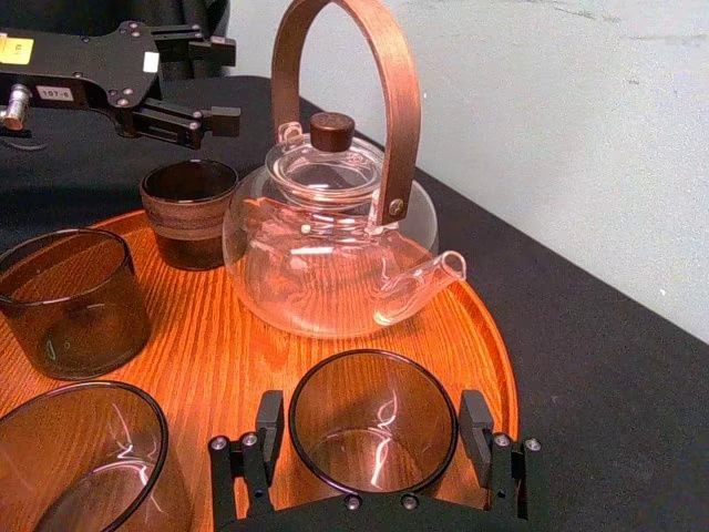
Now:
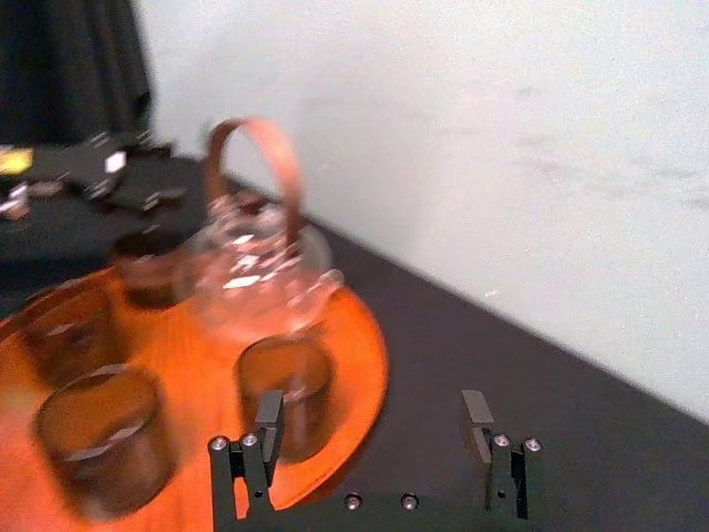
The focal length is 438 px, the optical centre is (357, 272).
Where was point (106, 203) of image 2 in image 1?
[137, 119]
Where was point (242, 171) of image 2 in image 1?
[322, 96]
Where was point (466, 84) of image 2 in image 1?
out of view
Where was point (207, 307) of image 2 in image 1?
[261, 278]
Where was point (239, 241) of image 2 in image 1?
[313, 187]
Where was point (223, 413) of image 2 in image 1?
hidden
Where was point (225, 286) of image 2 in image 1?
[288, 251]
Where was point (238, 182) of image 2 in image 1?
[317, 110]
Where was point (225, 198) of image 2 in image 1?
[297, 123]
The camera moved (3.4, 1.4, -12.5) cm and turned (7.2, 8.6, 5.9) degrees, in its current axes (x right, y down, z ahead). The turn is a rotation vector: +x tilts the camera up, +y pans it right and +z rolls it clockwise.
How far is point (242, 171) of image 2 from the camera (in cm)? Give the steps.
Match in image 1: (322, 96)
Lens distortion: small
With the camera's turn undone = (322, 96) rotated by (-7.2, -8.6, -5.9) degrees = (242, 161)
Disparity in y = 161 - 171 = -10 px
Pixels from centre = 161 - 272 = -111 px
Depth = (focal length × move down - pixels from centre × move ahead) / disparity = (438 × 1.4 - (-111) × (-12.5)) / (-10) = (613.2 - 1387.5) / (-10) = -774.3 / (-10) = 77.4 cm
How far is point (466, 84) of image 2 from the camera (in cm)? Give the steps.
Match in image 1: out of view, so can't triangulate
Depth by eye ≈ 42.5 cm
